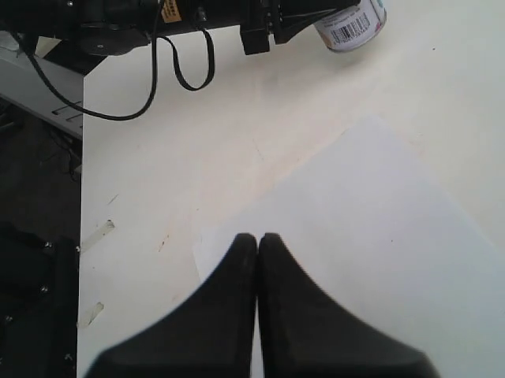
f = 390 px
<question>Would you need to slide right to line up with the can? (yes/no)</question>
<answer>Yes.</answer>
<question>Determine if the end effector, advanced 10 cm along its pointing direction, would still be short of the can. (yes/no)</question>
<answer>Yes.</answer>
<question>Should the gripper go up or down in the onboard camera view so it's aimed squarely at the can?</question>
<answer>From the wrist cam's viewpoint, getting the tool on the can means going up.</answer>
